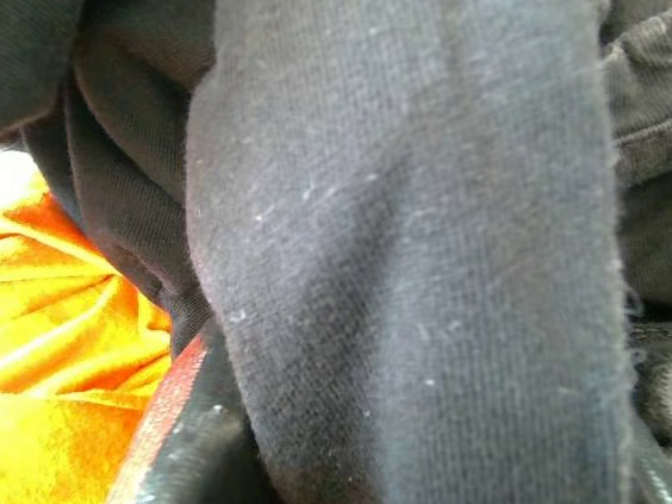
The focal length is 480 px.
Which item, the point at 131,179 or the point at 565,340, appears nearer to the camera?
the point at 565,340

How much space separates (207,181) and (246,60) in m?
0.017

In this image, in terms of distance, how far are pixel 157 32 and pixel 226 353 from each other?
0.050m

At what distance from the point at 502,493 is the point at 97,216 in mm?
88

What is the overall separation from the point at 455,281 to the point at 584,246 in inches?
0.58

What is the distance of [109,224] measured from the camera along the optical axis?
0.098 m

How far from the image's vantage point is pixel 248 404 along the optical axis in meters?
0.061

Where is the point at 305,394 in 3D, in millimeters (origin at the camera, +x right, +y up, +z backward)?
(-4, -17, -58)

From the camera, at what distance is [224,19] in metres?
0.062

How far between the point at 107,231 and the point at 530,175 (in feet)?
0.269

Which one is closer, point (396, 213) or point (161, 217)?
point (396, 213)

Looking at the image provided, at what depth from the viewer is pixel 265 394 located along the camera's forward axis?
0.195 ft

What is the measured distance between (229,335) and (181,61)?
0.043m

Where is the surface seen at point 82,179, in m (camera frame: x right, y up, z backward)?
(-0.051, 0.015, -0.098)

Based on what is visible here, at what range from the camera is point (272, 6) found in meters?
0.058

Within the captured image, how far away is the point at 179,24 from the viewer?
0.234 feet

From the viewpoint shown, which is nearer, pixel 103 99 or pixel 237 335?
pixel 237 335

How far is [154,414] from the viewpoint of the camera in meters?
0.063

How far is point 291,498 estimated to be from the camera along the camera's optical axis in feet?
0.201

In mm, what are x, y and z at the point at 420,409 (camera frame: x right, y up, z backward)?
(9, -18, -55)

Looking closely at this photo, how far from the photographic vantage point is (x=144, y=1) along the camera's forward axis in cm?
7.2
